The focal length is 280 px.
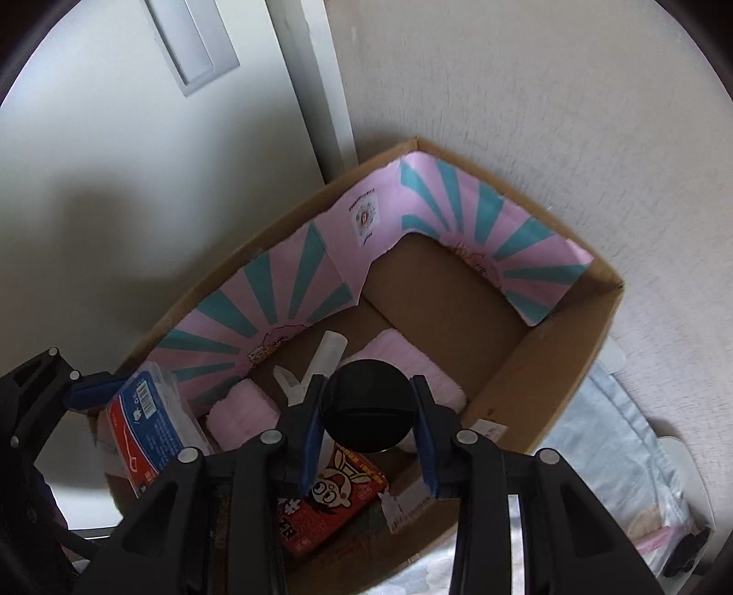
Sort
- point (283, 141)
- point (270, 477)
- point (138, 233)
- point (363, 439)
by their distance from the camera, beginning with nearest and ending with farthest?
point (270, 477) < point (363, 439) < point (138, 233) < point (283, 141)

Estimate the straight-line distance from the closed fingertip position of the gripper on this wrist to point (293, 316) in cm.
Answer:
9.4

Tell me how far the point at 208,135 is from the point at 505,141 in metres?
0.211

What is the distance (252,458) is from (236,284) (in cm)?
11.4

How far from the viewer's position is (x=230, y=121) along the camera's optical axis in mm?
166

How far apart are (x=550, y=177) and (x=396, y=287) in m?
0.152

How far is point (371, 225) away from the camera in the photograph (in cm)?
19.9

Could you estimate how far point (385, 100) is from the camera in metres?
0.172

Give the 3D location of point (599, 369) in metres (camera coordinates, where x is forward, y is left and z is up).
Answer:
(0.174, -0.203, -0.053)

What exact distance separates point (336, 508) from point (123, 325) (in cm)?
25.2

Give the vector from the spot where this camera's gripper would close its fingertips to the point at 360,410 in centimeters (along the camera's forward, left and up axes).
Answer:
(-3.9, 0.2, 0.2)

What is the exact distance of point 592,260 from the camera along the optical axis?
128 millimetres

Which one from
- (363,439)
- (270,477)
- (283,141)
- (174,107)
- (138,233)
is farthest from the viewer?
(283,141)

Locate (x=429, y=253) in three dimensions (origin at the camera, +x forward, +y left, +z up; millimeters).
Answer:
(245, -58, 49)

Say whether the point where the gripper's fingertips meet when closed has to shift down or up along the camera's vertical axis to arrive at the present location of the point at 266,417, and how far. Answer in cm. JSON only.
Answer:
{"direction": "down", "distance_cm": 3.9}

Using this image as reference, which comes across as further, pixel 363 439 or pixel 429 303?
pixel 429 303

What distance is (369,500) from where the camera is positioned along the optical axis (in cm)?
15.6

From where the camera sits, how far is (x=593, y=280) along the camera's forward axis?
0.133 m

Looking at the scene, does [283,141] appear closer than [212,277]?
No

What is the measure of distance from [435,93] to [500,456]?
194 mm

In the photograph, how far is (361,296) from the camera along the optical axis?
0.787ft

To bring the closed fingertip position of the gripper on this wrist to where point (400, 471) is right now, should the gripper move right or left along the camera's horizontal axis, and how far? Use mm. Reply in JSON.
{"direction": "right", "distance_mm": 25}

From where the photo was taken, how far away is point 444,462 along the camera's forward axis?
6.8 cm

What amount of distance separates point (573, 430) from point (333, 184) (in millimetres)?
267

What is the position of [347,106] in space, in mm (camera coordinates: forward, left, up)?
(204, 15, 181)

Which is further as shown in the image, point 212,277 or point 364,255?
point 364,255

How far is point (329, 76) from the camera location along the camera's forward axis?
0.171 m
